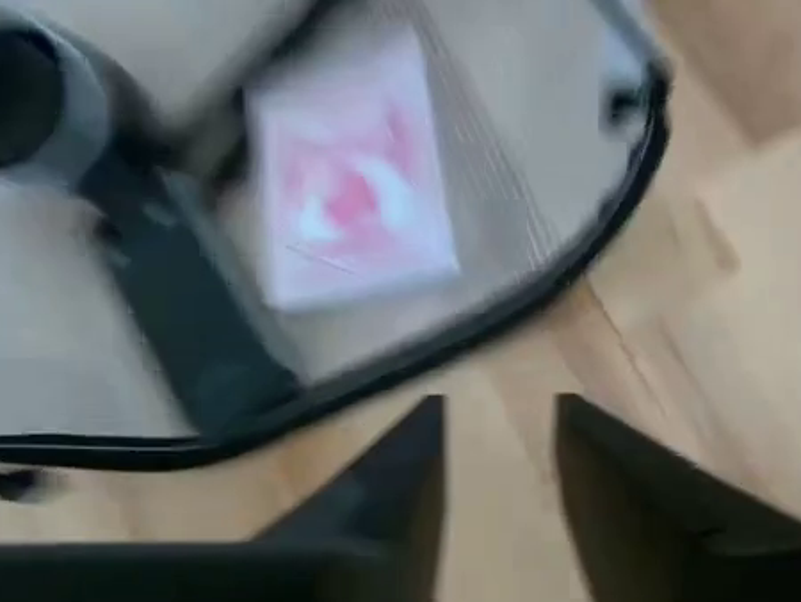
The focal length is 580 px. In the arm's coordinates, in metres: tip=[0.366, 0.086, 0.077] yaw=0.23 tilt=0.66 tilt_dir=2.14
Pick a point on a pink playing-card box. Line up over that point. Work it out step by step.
Pink playing-card box: at (358, 228)
Where the gripper would land: (550, 443)
Offset right in the image ≈ -0.068 m
Offset up in the image ≈ 0.080 m
Image right, in the arm's axes = (cos(yaw), sin(yaw)) = (cos(0.23), sin(0.23)) = (0.974, 0.228)
Image up, in the arm's axes = (-sin(yaw), cos(yaw)) = (-0.228, 0.974)
Move = offset right × image right + offset up × image up = -0.068 × (0.974, 0.228) + 0.080 × (-0.228, 0.974) = (-0.084, 0.062) m
New position = tip + move = (0.366, 0.086) + (-0.084, 0.062) = (0.282, 0.148) m
Length of the move = √((-0.084)² + 0.062²) = 0.104 m
Lined up before the move (within 0.02 m)? 0.104 ≥ 0.02, so no
